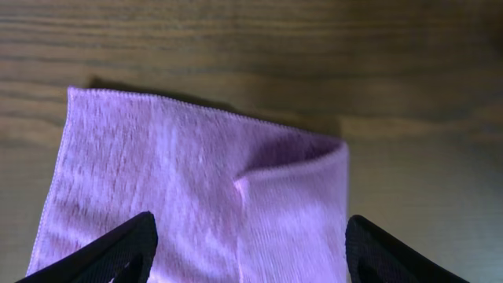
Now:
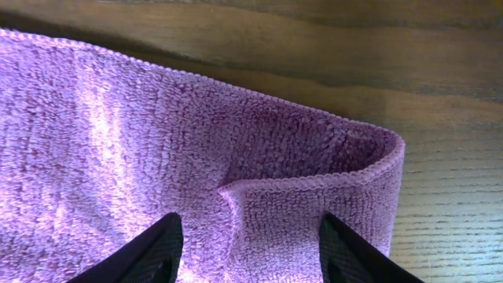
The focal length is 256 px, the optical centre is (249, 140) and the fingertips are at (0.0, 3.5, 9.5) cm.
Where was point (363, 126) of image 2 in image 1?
[321, 136]
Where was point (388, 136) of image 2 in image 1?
[336, 142]
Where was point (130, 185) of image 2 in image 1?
[179, 180]
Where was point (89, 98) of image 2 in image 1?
[158, 127]
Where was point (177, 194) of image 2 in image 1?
[208, 185]
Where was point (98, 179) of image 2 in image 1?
[159, 177]
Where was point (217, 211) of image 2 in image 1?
[232, 196]
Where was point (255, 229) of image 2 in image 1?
[255, 202]
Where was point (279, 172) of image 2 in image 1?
[270, 167]
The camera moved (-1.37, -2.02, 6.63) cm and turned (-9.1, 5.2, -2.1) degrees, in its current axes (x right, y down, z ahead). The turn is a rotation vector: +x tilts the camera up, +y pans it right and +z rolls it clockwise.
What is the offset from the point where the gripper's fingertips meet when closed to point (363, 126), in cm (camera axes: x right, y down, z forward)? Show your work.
Same point in image 1: (321, 136)
Lens distortion: small
Corrected for the turn = (321, 136) rotated by (9.1, -5.2, 2.1) degrees = (298, 98)
Parallax in x = 298 − 363 = -65 px
Pixels from centre = 298 − 249 = 49 px
Depth = (focal length × move right − pixels from centre × move ahead) ÷ parallax = (256 × (-1.37) − 49 × 6.63) ÷ (-65) = (-350.72 − 324.87) ÷ (-65) = -675.59 ÷ (-65) = 10.4 cm
Right of the camera = (x − centre x) × depth ÷ focal length = (363 − 249) × 10.4 ÷ 256 = 4.6 cm
Down from the camera = (y − centre y) × depth ÷ focal length = (126 − 140) × 10.4 ÷ 256 = -0.6 cm
Offset = (right, down, depth) − fingertips = (4.6, -0.6, 10.4) − (0.0, 3.5, 9.5) = (4.6, -4.1, 0.9) cm
Is that point where the fingertips would close? no
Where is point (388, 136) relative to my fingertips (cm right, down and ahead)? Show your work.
Same point in image 1: (336, 142)
Lens distortion: small
Corrected for the turn = (336, 142) rotated by (9.1, -5.2, 2.1) degrees = (312, 104)
Parallax in x = 312 − 388 = -76 px
Pixels from centre = 312 − 249 = 63 px
Depth = (focal length × move right − pixels from centre × move ahead) ÷ parallax = (256 × (-1.37) − 63 × 6.63) ÷ (-76) = (-350.72 − 417.69) ÷ (-76) = -768.41 ÷ (-76) = 10.1 cm
Right of the camera = (x − centre x) × depth ÷ focal length = (388 − 249) × 10.1 ÷ 256 = 5.5 cm
Down from the camera = (y − centre y) × depth ÷ focal length = (136 − 140) × 10.1 ÷ 256 = -0.2 cm
Offset = (right, down, depth) − fingertips = (5.5, -0.2, 10.1) − (0.0, 3.5, 9.5) = (5.5, -3.7, 0.6) cm
Is that point where the fingertips would close? no
